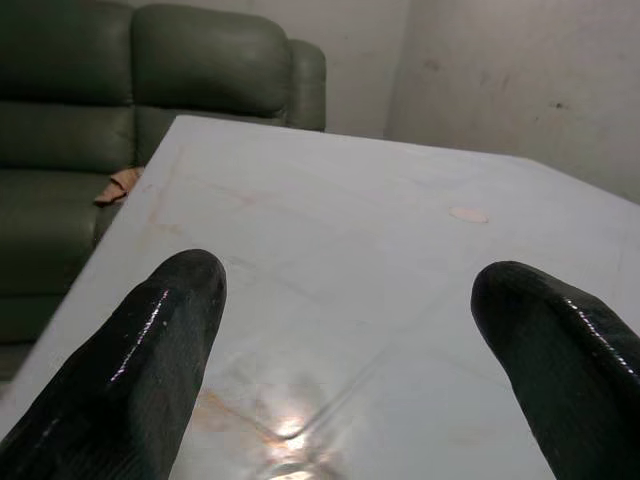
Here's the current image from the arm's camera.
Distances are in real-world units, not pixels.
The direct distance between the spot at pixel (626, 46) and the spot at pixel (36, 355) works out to 43in.
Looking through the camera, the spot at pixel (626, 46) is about 33in away.
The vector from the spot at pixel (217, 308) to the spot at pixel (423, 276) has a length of 11in.
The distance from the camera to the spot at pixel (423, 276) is 14in.
